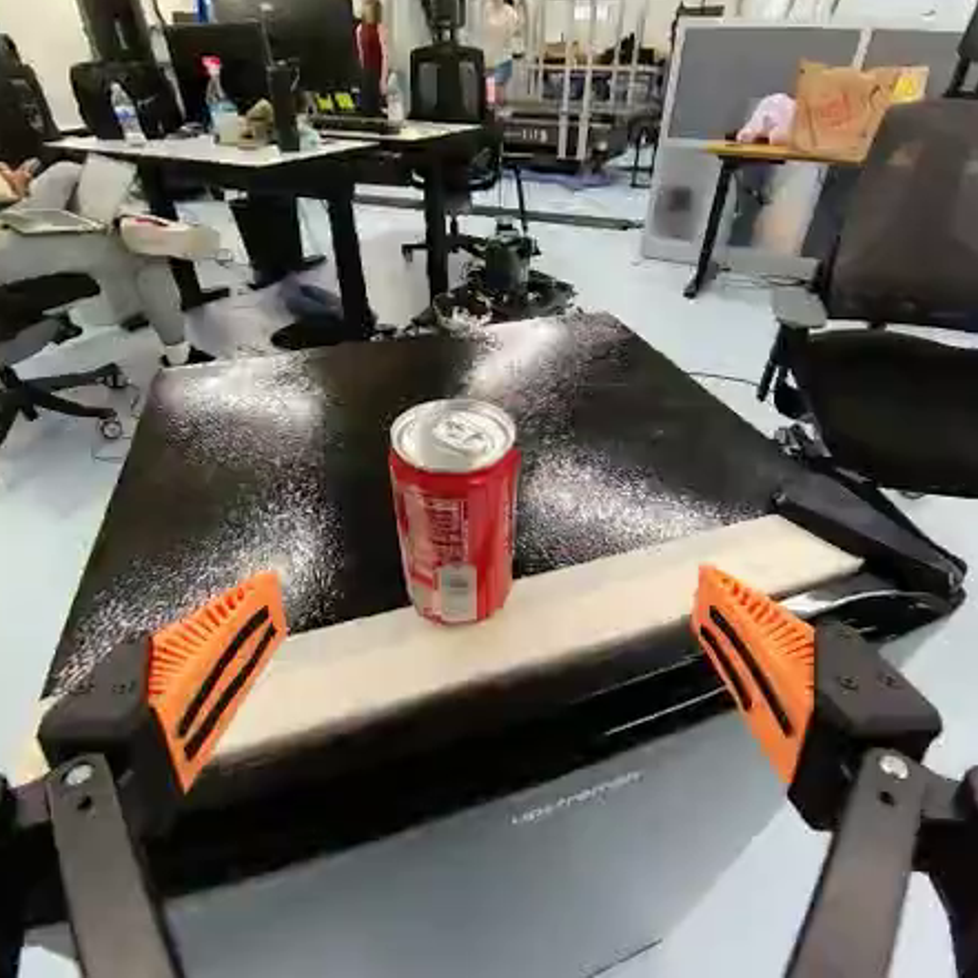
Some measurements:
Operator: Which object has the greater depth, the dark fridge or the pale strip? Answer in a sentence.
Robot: Ranking the dark fridge and the pale strip by depth, the farther comes out as the dark fridge.
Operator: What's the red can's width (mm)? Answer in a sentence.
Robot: The true width of the red can is 53 millimeters.
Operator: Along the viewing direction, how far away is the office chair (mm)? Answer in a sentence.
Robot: The distance between the lens and the office chair is 1154 millimeters.
